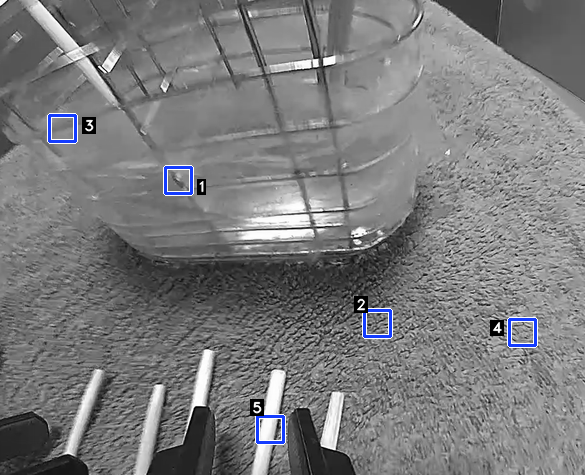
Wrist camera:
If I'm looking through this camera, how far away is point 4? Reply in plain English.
Along the camera's viewing axis, point 4 is 126mm out.

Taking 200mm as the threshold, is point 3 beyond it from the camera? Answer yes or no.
no

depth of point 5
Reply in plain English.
The distance between the lens and point 5 is 120mm.

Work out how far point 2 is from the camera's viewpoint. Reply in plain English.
Point 2 is at a depth of 139mm.

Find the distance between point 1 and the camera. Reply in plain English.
The camera is separated from point 1 by 117mm.

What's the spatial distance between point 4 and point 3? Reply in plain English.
The 3D distance between point 4 and point 3 comes to 174mm.

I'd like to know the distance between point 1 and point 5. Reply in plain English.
The Euclidean distance from point 1 to point 5 measures 89mm.

